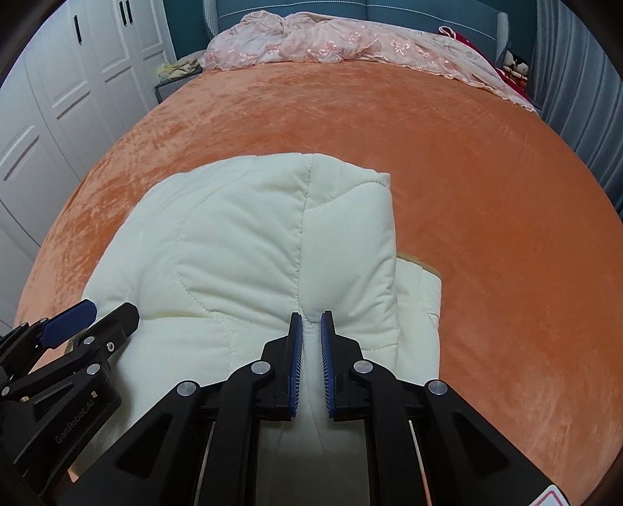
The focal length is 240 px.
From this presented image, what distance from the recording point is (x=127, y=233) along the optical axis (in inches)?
5.95

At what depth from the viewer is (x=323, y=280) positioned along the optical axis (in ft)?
0.385

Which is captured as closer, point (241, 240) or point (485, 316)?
point (241, 240)

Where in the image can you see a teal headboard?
[409,7]

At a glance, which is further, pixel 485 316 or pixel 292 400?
pixel 485 316

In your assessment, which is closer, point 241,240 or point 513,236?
point 241,240

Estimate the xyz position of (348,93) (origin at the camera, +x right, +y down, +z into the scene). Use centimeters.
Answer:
(8.8, -41.1, 48.3)

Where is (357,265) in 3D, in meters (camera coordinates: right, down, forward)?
(0.022, 0.002, 0.117)

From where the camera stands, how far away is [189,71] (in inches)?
39.86

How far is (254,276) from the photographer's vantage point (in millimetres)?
119

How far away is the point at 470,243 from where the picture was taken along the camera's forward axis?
233 mm

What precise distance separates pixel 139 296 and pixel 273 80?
752mm

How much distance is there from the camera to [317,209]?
0.132 m

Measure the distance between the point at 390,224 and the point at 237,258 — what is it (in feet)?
0.277

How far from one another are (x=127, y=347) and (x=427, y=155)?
16.60 inches

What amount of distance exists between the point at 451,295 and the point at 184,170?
1.350 feet

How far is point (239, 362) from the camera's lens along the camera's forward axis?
98mm

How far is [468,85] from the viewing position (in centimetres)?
66.7
